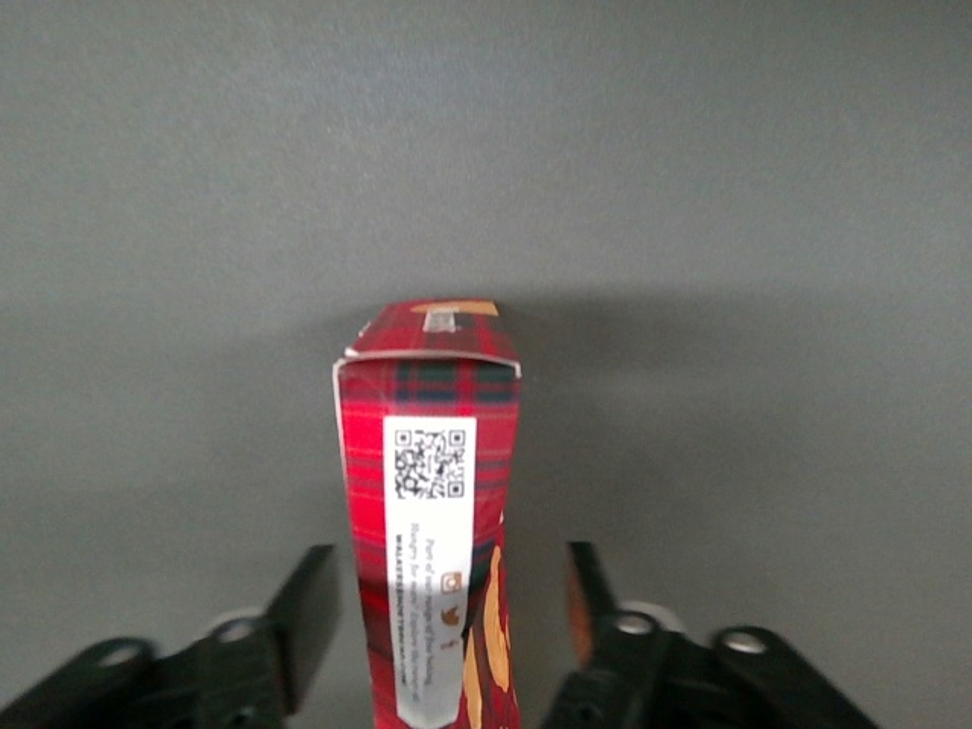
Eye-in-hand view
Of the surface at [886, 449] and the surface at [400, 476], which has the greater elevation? The surface at [400, 476]
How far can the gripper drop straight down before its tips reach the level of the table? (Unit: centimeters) Approx. 7.0 cm
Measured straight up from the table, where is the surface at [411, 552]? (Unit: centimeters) Approx. 10.3 cm
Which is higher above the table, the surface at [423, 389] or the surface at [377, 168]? The surface at [423, 389]
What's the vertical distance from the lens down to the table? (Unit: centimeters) Approx. 21.8 cm
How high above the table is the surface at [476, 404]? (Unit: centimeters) Approx. 9.9 cm
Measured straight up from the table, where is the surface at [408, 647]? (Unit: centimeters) Approx. 10.2 cm
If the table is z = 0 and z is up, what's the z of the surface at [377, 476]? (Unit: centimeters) Approx. 10.2 cm
